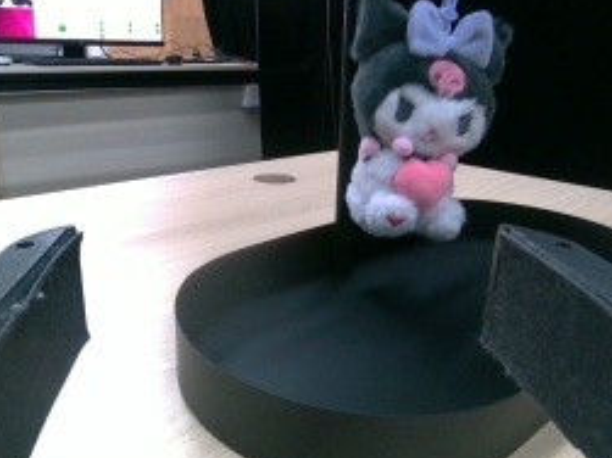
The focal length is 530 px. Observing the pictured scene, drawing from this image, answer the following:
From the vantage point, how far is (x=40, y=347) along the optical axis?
7.5 cm

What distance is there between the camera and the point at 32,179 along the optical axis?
1362 millimetres

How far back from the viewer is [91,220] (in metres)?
0.429

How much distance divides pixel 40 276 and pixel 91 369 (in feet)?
0.568

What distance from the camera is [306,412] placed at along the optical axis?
0.168 metres

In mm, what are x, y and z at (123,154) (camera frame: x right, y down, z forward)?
(-544, -221, 1508)

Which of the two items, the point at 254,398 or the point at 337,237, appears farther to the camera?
the point at 337,237

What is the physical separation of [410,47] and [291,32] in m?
1.361

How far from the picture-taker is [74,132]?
4.577ft

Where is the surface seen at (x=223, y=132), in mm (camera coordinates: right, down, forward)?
(-275, -316, 1707)

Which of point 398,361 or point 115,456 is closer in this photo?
point 115,456

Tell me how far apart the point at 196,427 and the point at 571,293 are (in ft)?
0.517

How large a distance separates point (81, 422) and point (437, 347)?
16.4cm

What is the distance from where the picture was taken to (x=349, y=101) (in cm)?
30.4

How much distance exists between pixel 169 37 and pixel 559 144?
1.337m

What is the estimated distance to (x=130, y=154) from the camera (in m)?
1.523

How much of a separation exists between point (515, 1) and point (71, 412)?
1.095 meters

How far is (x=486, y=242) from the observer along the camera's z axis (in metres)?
0.406

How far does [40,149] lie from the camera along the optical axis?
1.351 metres

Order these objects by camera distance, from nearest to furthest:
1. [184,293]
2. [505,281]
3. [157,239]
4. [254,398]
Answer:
[505,281], [254,398], [184,293], [157,239]

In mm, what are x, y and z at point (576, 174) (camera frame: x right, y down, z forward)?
(477, -99, 1019)

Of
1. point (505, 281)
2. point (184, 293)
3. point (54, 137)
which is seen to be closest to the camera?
point (505, 281)
